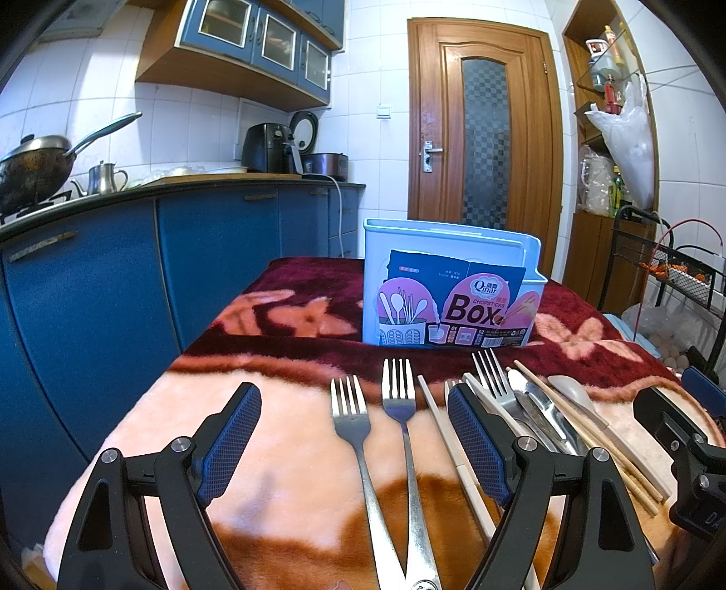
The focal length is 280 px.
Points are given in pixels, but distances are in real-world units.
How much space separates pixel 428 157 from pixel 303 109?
2.759 feet

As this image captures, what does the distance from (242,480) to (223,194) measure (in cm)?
72.1

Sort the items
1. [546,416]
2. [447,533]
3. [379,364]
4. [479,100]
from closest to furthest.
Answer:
[447,533]
[546,416]
[379,364]
[479,100]

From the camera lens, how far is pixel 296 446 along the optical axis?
15.3 cm

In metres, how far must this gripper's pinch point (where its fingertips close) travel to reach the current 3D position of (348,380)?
0.078

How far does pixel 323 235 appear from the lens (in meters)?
1.235

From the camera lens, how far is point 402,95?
48.06 inches

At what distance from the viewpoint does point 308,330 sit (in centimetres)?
31.5

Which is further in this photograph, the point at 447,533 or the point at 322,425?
the point at 322,425

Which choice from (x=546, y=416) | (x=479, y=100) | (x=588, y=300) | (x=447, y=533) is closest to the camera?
(x=447, y=533)

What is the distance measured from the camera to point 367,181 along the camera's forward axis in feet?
4.934

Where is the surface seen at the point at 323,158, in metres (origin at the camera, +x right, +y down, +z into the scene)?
(-0.175, -0.785, 1.288)

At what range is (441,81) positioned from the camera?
1093 mm

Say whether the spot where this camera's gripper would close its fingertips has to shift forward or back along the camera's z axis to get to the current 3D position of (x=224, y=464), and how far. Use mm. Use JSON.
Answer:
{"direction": "back", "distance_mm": 58}

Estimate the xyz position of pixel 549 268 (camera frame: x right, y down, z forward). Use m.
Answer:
(1.075, -0.234, 1.285)

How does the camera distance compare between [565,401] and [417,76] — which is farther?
[417,76]

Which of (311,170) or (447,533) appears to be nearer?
(447,533)

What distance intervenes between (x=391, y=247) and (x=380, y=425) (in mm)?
140

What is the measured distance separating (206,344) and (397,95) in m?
1.627

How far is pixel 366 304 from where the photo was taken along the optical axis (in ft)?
0.857

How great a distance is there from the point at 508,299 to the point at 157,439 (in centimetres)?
30.2

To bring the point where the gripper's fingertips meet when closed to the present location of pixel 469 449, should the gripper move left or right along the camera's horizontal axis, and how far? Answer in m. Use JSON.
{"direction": "right", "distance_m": 0.040}

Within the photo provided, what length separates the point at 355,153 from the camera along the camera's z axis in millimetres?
1456

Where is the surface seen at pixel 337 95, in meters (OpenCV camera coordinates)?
(-0.117, -1.300, 1.332)

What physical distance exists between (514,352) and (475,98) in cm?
152.6

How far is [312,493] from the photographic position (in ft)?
0.403

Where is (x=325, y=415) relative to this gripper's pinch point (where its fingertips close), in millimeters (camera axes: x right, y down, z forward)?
(-21, 36, 49)
